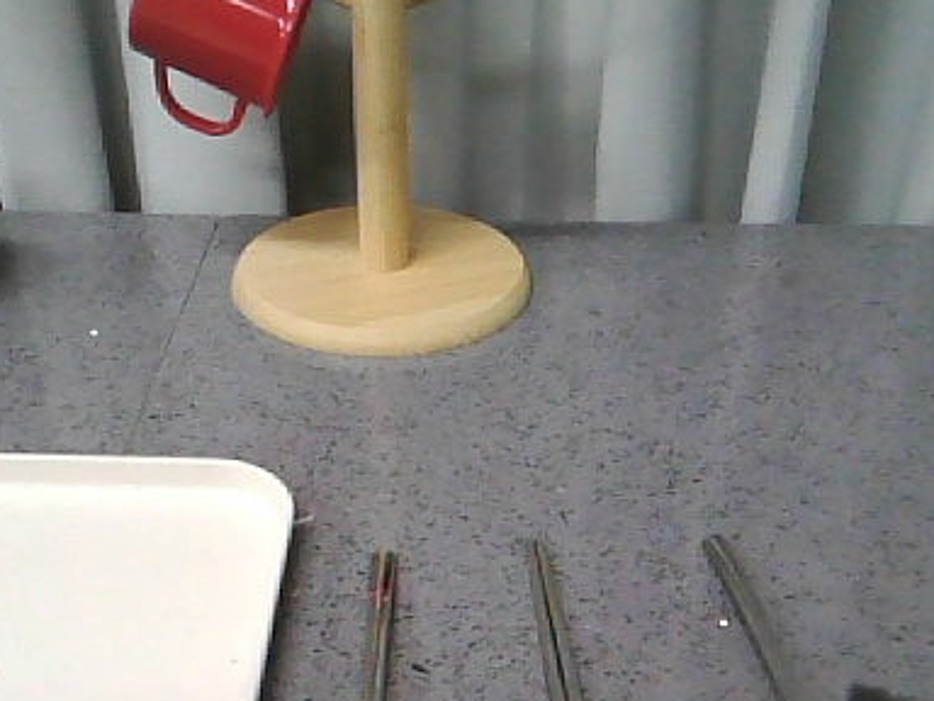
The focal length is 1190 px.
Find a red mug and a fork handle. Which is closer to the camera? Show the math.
Red mug: pixel (220, 6), depth ≈ 51.2 cm
Fork handle: pixel (383, 570), depth ≈ 42.5 cm
Depths: 42.5 < 51.2
Closer to the camera: fork handle
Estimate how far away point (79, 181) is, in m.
0.673
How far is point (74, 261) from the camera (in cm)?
62.1
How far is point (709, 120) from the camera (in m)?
0.664
